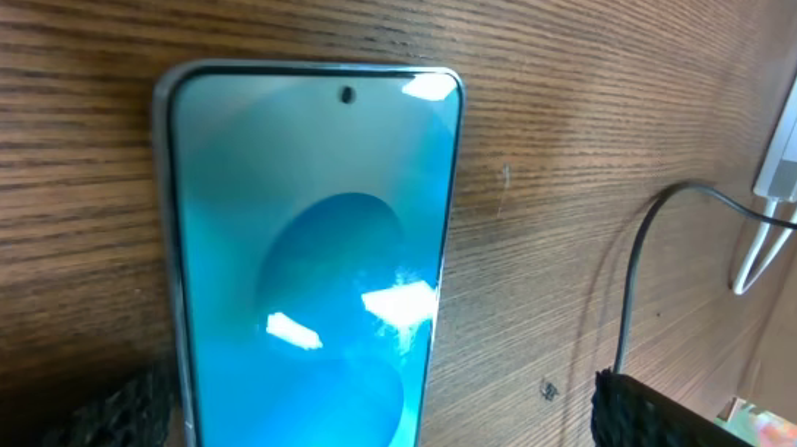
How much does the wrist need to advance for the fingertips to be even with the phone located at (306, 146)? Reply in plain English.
The forward offset of the phone located at (306, 146) from the gripper's fingertips along the gripper's axis is 0.020 m.

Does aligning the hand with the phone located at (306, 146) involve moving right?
No.

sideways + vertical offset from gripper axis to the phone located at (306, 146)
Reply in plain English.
Aligning the claw with the phone located at (306, 146) in the tool frame takes 0.015 m left and 0.045 m up.

